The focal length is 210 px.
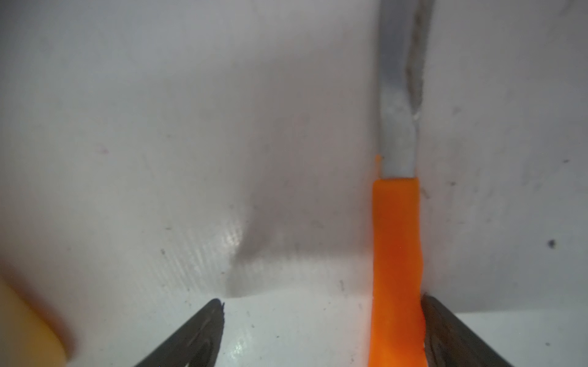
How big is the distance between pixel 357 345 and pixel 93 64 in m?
0.146

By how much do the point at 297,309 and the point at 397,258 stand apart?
0.049m

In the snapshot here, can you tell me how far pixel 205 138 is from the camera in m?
0.072

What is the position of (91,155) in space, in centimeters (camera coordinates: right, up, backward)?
(-7.9, 1.2, -7.8)

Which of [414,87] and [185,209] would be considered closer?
[414,87]

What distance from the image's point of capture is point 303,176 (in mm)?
73

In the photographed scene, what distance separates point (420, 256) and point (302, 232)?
4.5cm

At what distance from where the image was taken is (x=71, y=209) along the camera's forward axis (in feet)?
0.288

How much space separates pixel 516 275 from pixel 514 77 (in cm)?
6.7

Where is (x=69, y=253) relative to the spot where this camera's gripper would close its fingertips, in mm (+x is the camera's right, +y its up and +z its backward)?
(-113, 22, -2)

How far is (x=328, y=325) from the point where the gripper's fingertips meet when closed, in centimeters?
1.2

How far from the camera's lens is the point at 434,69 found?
0.059m

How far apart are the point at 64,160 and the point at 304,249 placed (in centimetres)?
9.9

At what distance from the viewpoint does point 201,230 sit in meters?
0.085

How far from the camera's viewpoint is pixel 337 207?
0.247 ft

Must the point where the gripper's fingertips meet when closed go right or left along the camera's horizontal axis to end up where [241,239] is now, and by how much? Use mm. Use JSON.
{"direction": "left", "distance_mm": 28}

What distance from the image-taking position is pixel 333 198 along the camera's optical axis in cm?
7.4

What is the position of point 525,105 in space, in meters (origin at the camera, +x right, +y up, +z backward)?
(0.066, 0.023, -0.060)

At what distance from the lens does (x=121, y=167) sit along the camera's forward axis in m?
0.079

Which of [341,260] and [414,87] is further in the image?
[341,260]

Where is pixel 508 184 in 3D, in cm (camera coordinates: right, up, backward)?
(6.9, 0.1, -6.8)

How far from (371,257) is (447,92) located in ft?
0.189

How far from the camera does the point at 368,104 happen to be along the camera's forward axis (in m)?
0.063

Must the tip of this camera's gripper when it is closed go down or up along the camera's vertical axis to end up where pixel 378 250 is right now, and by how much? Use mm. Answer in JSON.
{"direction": "up", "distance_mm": 29}

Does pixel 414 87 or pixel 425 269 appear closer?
pixel 414 87
